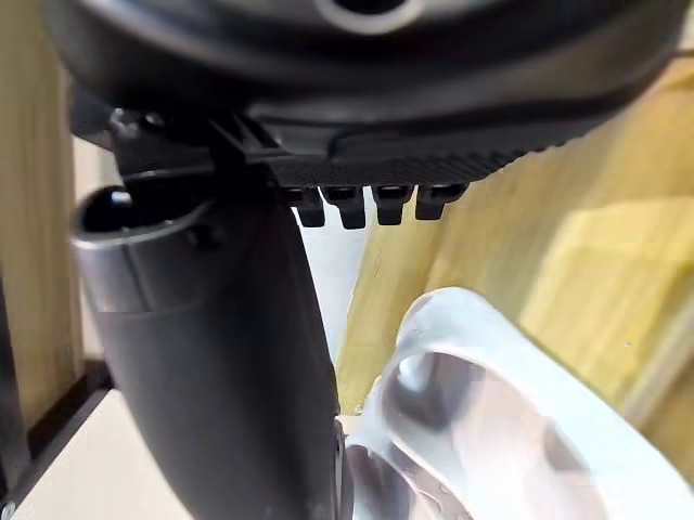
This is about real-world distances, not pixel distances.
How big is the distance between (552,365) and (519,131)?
13.1cm

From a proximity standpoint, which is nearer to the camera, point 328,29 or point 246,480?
point 328,29

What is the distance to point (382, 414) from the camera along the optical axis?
0.568 feet

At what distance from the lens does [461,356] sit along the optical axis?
0.162 metres

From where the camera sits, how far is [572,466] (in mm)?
116

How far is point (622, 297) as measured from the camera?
0.133 m

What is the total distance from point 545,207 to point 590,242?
0.127ft

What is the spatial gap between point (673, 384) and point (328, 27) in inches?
5.93

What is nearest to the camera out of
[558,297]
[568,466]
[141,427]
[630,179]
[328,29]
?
[328,29]

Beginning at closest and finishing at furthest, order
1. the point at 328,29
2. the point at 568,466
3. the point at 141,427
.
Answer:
the point at 328,29
the point at 141,427
the point at 568,466

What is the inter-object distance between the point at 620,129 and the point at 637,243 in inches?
2.22

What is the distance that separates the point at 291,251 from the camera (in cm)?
6.6

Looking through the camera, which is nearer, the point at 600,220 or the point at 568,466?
the point at 568,466

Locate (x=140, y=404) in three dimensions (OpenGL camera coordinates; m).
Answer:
(-0.038, -0.025, -0.057)

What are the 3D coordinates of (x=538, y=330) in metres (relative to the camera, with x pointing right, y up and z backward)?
(0.096, -0.035, -0.171)

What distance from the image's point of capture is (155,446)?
0.062 meters

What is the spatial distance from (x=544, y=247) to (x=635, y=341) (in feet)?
0.223

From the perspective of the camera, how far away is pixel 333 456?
0.083m

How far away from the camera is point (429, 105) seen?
4.8 cm

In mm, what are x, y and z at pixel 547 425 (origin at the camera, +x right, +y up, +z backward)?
(75, -63, -128)

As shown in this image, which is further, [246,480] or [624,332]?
[624,332]

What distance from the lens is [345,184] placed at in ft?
0.246

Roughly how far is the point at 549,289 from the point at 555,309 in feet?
0.038
